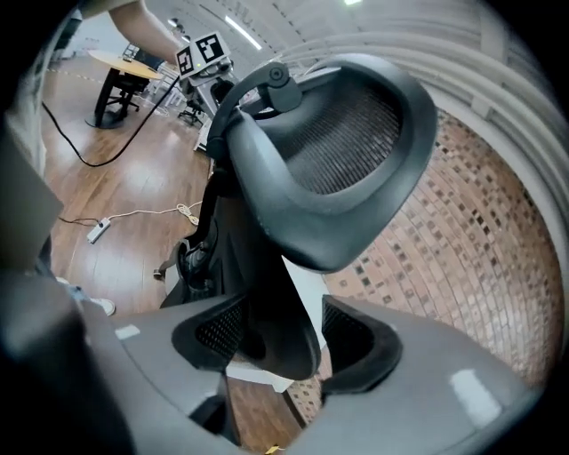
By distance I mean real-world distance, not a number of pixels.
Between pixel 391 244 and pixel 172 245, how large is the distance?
1.544m

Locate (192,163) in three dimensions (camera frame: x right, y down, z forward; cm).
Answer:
(-139.6, -96.7, 163.7)

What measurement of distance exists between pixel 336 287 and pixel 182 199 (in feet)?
5.372

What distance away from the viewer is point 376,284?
642 mm

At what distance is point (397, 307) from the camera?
1.772 feet

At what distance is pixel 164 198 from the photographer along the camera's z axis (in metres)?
1.024

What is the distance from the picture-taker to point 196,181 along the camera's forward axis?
1524 mm

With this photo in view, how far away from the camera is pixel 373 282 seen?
0.654 m

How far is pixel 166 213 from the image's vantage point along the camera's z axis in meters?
0.985

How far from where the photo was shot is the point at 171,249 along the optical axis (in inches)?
34.31

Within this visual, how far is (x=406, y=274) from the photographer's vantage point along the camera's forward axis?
21.97 inches

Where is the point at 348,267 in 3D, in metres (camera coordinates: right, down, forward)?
(0.379, 0.237, 0.754)

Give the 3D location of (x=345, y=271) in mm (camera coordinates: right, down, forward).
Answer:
(360, 266, 760)

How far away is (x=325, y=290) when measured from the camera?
0.780 m
